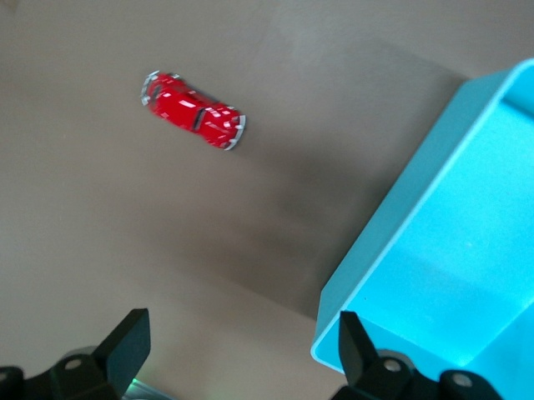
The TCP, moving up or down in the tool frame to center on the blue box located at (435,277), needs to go 0.059 meters down.
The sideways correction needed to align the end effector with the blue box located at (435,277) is 0.216 meters right.
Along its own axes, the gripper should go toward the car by 0.089 meters left and 0.145 meters up.
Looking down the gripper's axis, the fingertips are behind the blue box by 0.221 meters.
